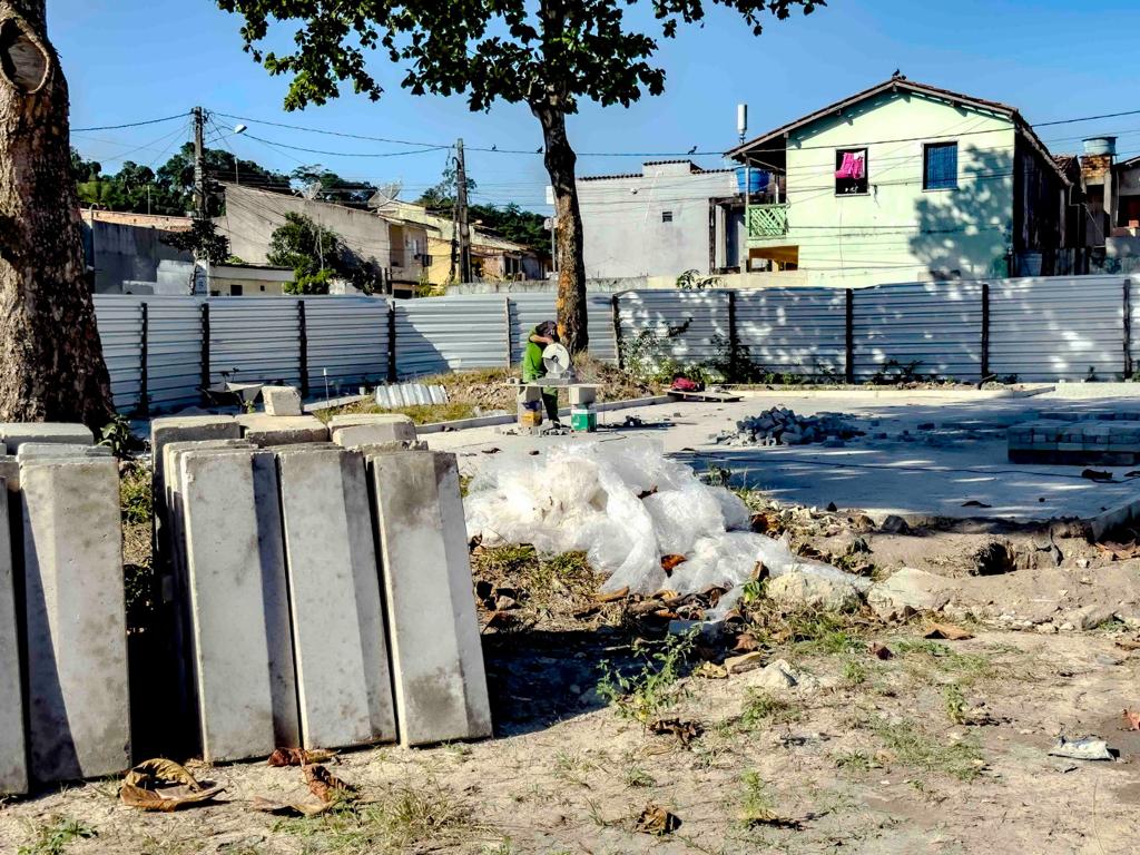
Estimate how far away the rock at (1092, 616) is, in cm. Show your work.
Edges: (1073, 626), (1111, 610)
Real span ≈ 21.2 cm
Span in the image = √((1111 − 1073)² + (626 − 610)²) = 41 px
Focal length ≈ 1220 px
Depth = focal length × real span ÷ span in the image = 1220 × 21.2 ÷ 41 = 630.8 cm
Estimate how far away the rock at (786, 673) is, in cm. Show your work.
Edges: (746, 682), (818, 682)
Real span ≈ 31.2 cm
Span in the image = 818 − 746 = 72 px
Depth = focal length × real span ÷ span in the image = 1220 × 31.2 ÷ 72 = 528.7 cm
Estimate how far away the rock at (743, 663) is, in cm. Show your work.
Edges: (723, 666), (762, 657)
Real span ≈ 18.1 cm
Span in the image = √((762 − 723)² + (666 − 657)²) = 40 px
Depth = focal length × real span ÷ span in the image = 1220 × 18.1 ÷ 40 = 552.0 cm
